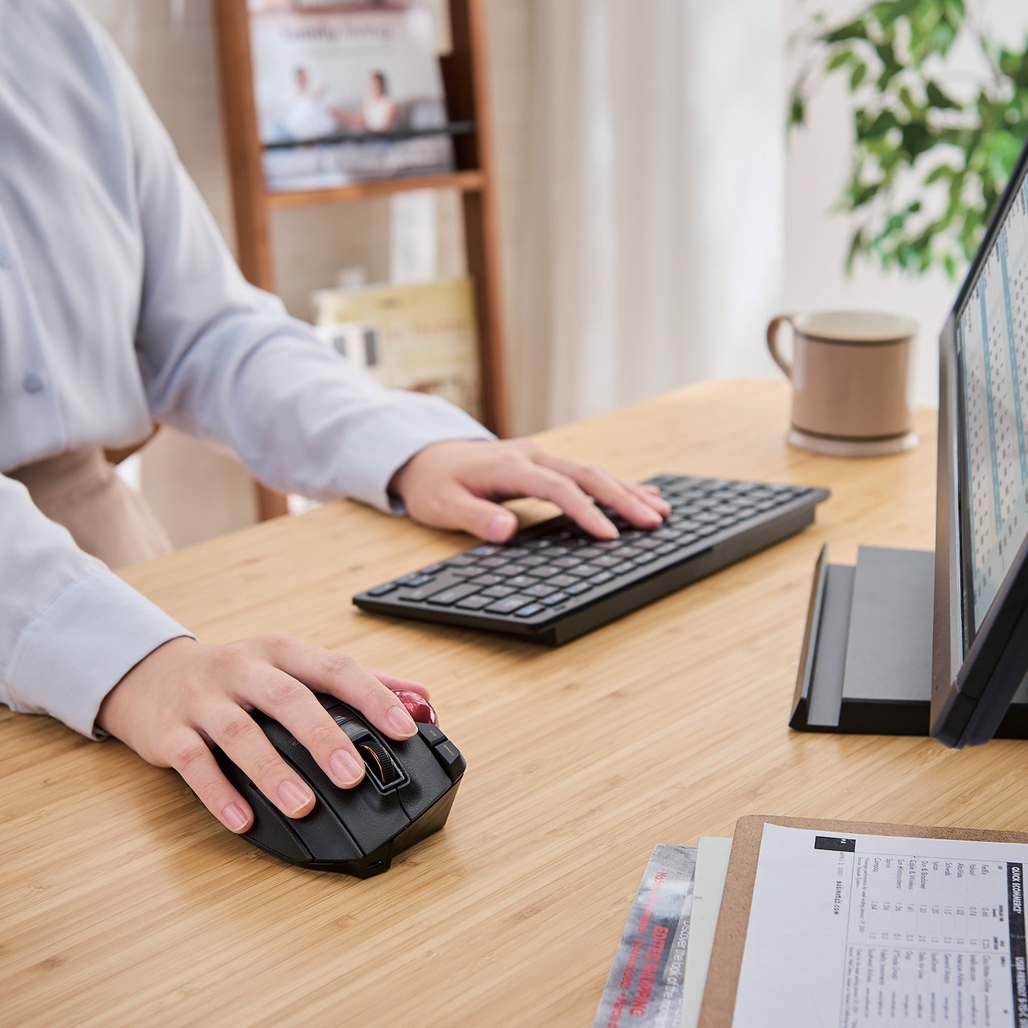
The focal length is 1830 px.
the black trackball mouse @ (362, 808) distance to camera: 810 mm
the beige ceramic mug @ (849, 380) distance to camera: 1253 mm
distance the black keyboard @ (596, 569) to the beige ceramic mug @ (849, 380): 319 mm
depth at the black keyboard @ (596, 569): 1023 mm
